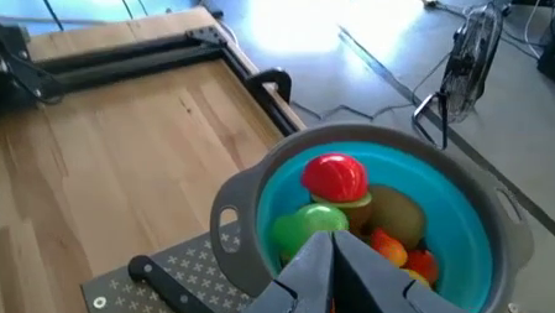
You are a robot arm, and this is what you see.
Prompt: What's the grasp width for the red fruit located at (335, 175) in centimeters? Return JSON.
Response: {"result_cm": 5.2}

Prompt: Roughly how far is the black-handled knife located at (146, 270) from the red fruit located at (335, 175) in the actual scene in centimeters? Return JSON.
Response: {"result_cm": 16.7}

